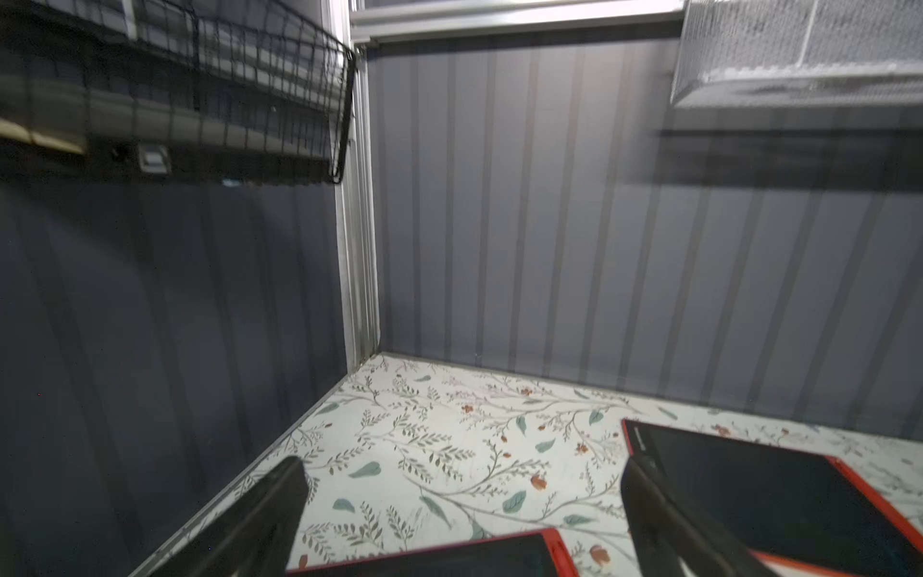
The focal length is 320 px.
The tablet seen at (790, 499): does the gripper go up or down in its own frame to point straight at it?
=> down
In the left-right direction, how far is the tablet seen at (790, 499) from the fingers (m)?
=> 0.316 right
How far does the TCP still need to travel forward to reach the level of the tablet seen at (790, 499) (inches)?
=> 5.0
